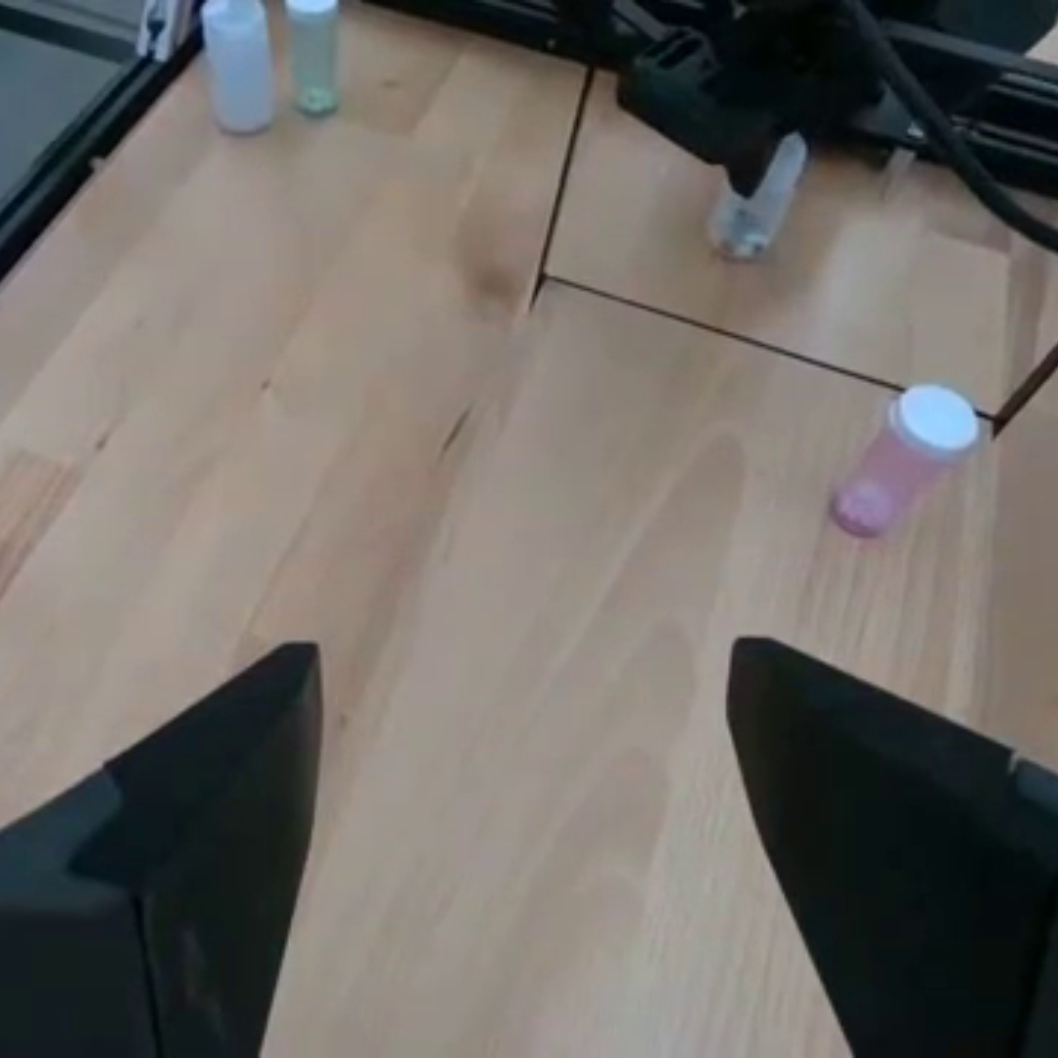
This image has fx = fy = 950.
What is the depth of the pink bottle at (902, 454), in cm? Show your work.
Real span ≈ 6.4 cm
Edges: (836, 521), (960, 396)
Span in the image = √((960 - 836)² + (521 - 396)²) = 176 px
Distance = focal length · real span / span in the image = 950 · 6.4 / 176 = 34.5 cm
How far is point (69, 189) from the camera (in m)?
0.498
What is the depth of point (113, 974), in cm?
5.3
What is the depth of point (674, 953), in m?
0.277
